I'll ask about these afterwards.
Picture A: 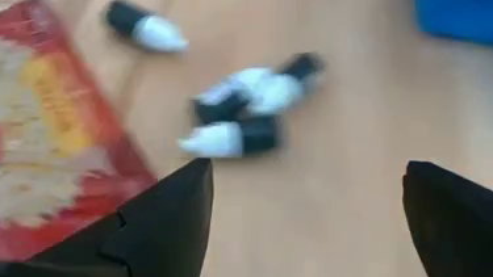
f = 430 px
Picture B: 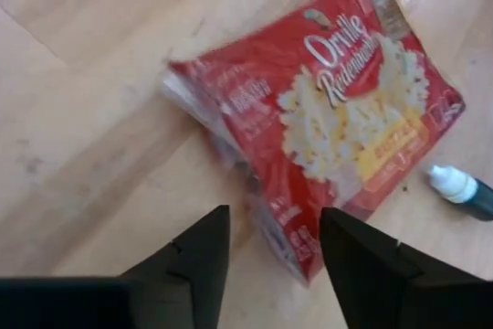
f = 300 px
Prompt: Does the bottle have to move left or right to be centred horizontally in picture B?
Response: left

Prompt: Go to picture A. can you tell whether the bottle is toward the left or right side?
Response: left

